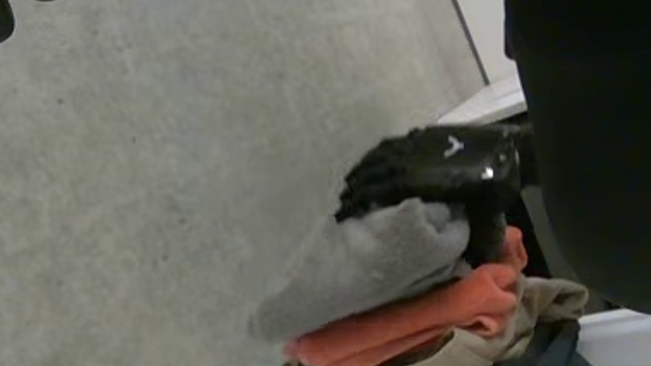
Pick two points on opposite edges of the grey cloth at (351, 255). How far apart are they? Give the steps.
Physical size ≈ 7.4 cm
Endpoints: (339, 223), (370, 307)
Size in pixels = √((370 - 339)² + (307 - 223)²) = 90 px
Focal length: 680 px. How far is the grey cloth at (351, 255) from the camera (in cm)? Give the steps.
Distance from the camera = focal length · physical size / size in pixels = 680 · 7.4 / 90 = 55.9 cm
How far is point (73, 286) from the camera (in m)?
0.837
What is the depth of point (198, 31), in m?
1.211
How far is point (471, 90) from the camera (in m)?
2.501
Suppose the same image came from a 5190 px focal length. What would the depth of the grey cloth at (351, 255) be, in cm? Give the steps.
Distance from the camera = focal length · physical size / size in pixels = 5190 · 7.4 / 90 = 426.7 cm
